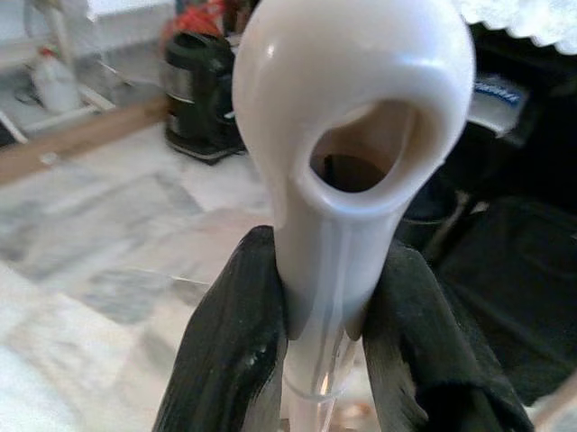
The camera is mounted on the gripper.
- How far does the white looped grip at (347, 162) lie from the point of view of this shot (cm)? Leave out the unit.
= 6.1
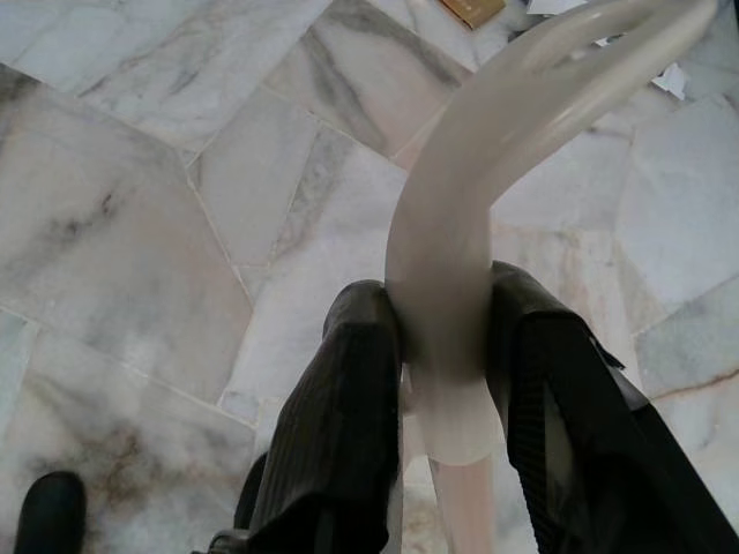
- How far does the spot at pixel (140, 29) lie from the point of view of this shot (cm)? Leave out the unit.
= 77.1
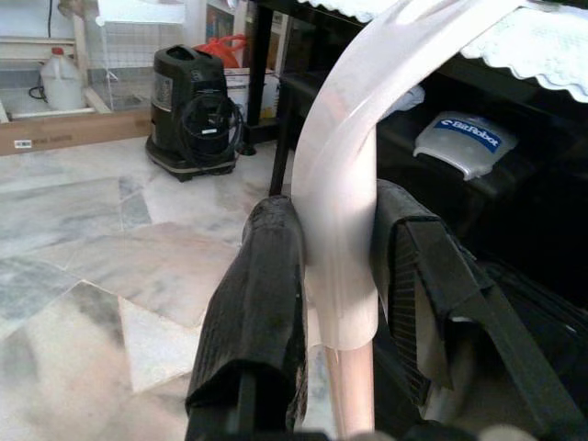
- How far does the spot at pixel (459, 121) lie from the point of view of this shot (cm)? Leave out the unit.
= 88.2
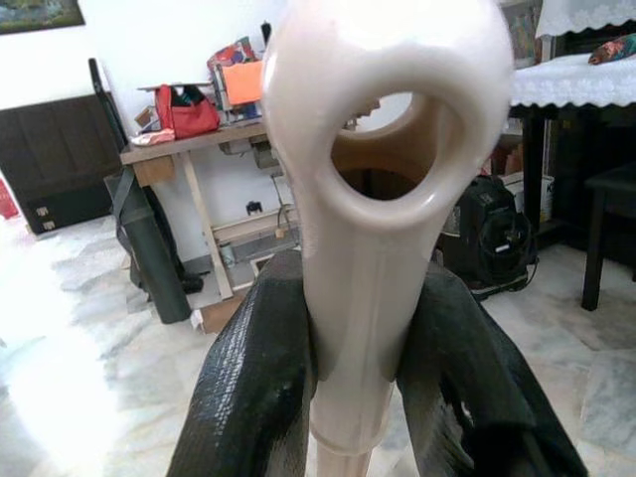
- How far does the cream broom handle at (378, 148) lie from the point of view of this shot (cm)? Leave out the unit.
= 6.4
